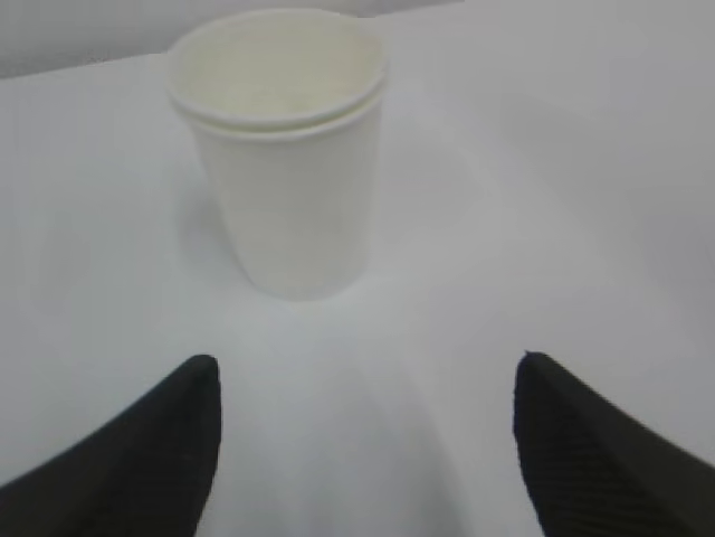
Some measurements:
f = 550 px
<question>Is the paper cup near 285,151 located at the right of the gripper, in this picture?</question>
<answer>no</answer>
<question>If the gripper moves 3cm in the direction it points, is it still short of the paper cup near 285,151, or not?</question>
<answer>yes</answer>
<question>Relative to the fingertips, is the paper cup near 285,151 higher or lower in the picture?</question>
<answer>higher</answer>
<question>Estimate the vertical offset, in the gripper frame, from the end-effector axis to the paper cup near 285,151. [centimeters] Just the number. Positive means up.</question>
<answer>4.7</answer>
